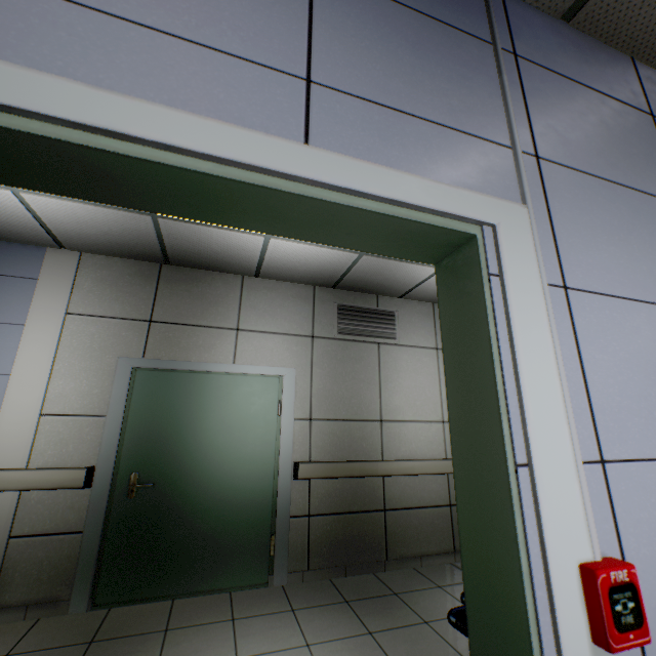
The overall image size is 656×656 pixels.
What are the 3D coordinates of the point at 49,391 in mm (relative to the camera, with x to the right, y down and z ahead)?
(-2656, 602, 3131)

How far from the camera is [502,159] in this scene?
3.50 ft

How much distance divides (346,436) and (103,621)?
2638mm

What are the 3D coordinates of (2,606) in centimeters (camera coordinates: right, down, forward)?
(-263, 225, 265)

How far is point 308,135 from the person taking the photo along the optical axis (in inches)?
32.9

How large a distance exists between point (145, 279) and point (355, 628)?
3855mm

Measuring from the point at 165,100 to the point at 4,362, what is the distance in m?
3.65

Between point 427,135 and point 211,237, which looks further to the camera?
point 211,237

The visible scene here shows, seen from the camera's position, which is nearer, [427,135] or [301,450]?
[427,135]

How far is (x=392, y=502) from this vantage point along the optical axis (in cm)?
388

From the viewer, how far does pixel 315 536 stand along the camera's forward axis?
3.52 metres

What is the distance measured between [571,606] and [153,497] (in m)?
3.45

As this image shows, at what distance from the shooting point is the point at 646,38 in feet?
5.05

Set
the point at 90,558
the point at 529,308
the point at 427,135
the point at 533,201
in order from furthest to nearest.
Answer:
the point at 90,558 > the point at 533,201 > the point at 427,135 > the point at 529,308

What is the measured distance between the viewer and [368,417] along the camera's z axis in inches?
160

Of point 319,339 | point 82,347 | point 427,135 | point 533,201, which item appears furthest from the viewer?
point 319,339

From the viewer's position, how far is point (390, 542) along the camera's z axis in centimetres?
375

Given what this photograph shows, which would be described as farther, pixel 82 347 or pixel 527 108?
pixel 82 347

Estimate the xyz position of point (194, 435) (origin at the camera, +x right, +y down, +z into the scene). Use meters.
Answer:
(-1.39, 1.11, 3.40)

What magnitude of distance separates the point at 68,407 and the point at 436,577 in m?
4.12

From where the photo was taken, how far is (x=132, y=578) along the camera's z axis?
294cm

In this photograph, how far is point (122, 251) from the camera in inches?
138

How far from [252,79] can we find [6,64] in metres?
0.49
